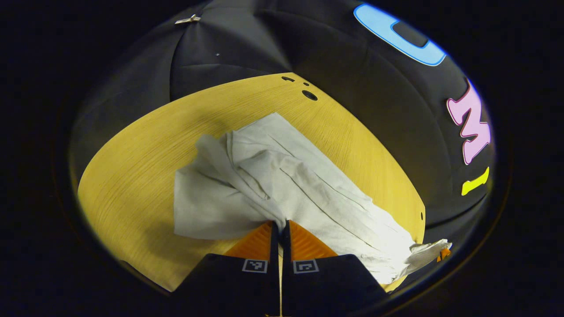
How far does the camera sit from the spot at (365, 136)? Measure in millimeters.
423 mm
How far does the camera sit from the spot at (321, 83)? Measure in millimeters.
451 mm
How far does the camera sit from the spot at (247, 59)? Measure in millimeters.
407 mm
How far does the camera sit from the spot at (240, 92)? Measure in millimeters.
239 mm
How far does the camera sit from the spot at (282, 183)? Measure in millimeters.
171 mm
How far does the camera sit from the spot at (386, 112)? Measure in millimeters.
363 mm
the spot at (283, 130) further than 100 mm from cam
yes
